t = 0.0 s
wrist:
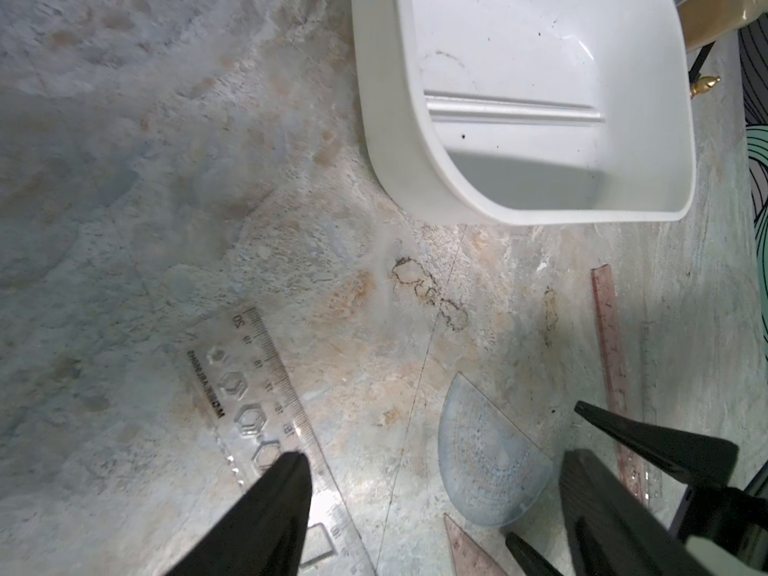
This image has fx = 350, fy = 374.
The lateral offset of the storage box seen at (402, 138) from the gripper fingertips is 1.3 centimetres to the left.
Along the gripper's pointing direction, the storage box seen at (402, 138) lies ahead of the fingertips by 7.8 centimetres.
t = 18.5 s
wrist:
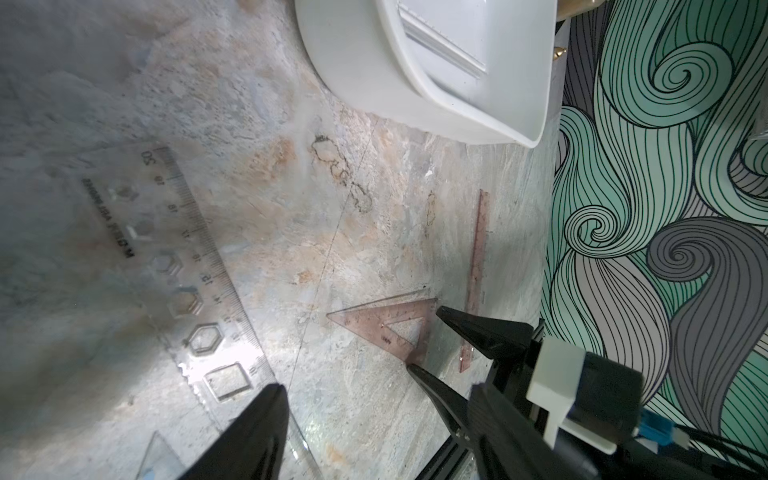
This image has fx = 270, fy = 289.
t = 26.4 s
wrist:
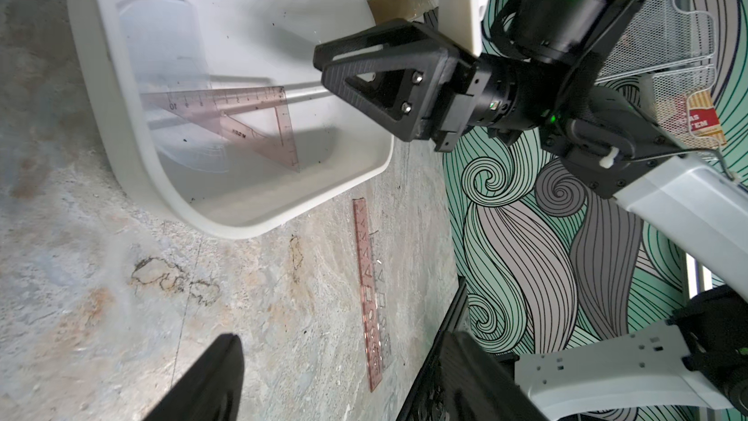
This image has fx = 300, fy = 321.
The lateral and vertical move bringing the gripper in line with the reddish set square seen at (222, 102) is 8.7 centimetres to the left and 3.4 centimetres up.
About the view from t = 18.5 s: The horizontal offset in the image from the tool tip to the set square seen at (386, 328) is 0.6 centimetres to the right.
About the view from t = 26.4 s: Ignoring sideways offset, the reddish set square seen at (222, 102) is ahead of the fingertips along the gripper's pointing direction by 15.3 centimetres.
